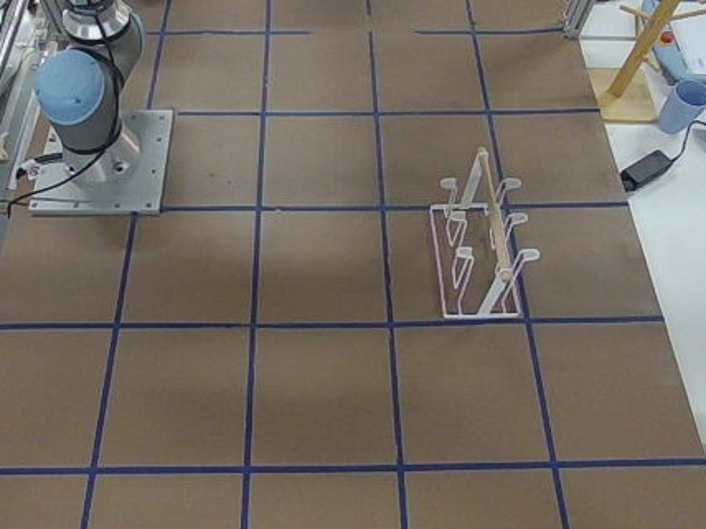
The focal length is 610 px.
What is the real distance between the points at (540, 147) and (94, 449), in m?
1.004
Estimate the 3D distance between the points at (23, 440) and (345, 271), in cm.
59.8
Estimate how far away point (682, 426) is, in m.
0.972
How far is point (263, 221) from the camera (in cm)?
116.2
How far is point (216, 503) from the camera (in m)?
0.920
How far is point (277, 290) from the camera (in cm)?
109.5
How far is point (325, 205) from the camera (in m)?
1.184
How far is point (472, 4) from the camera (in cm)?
146.2
